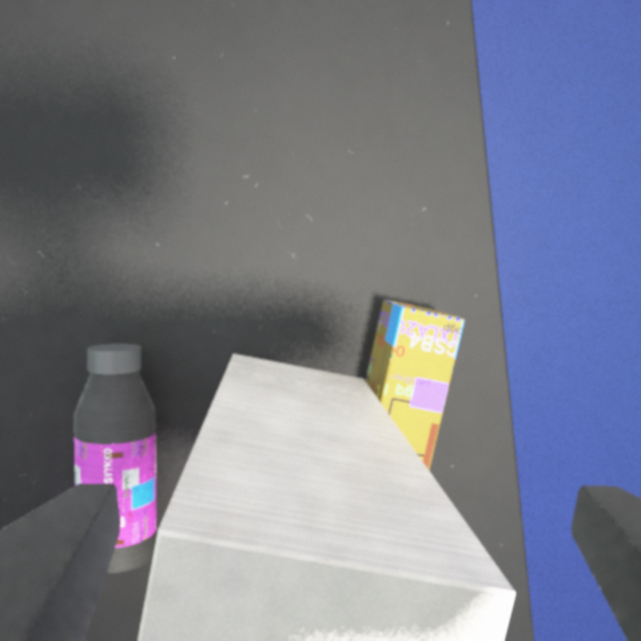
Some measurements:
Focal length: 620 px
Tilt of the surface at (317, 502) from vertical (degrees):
0
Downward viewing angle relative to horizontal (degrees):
83
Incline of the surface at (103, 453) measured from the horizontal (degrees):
3
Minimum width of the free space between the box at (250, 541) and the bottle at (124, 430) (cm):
3.8
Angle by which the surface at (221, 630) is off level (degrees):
0
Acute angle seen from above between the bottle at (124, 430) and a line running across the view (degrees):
89
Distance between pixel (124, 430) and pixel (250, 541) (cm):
22.2
